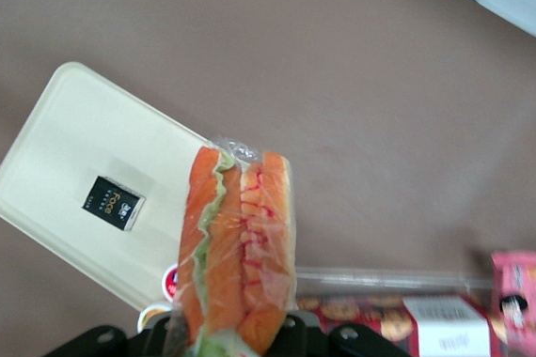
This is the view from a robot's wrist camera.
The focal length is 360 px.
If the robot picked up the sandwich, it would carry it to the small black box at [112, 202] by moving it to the left in the frame.
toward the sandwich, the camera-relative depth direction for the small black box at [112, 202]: closer
